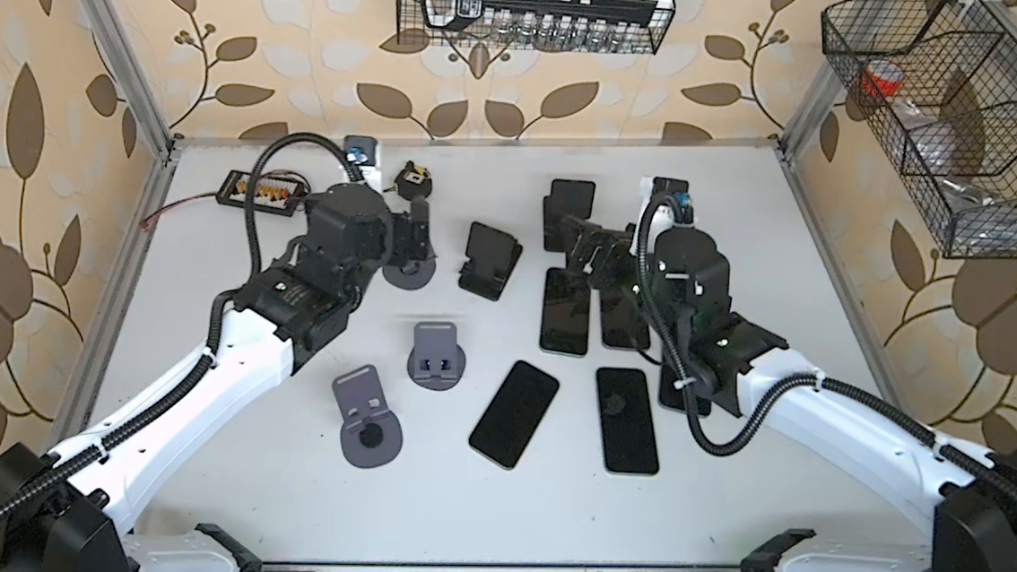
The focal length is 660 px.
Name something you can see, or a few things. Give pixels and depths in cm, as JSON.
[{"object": "black phone", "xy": [637, 453], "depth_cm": 86.5}, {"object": "grey round stand", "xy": [436, 361], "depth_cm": 90.0}, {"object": "dark round stand", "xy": [371, 434], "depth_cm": 87.7}, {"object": "black red cable", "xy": [188, 199], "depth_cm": 114.9}, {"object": "red cap bottle in basket", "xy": [885, 75], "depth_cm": 89.3}, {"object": "black yellow round connector", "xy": [410, 174], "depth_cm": 114.7}]
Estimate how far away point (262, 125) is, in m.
1.242
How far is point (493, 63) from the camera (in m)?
1.132
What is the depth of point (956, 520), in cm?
41.5
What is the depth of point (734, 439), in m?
0.557
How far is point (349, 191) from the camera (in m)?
0.606
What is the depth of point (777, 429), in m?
0.571
